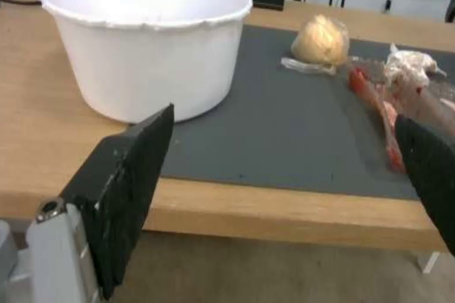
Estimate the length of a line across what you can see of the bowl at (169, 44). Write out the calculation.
True span ≈ 17.9 cm
Opposite edges: (64, 44), (238, 44)
Apparent span = 238 - 64 = 174 px
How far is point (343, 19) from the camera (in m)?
0.737
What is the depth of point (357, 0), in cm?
303.2
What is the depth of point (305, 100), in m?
0.393
